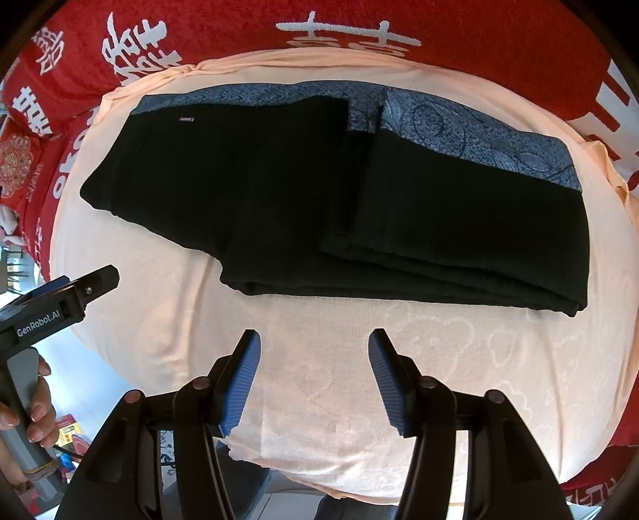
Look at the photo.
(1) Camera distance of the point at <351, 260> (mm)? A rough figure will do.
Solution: 159
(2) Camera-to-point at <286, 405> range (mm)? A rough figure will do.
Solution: 190
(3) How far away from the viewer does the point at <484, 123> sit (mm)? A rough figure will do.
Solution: 152
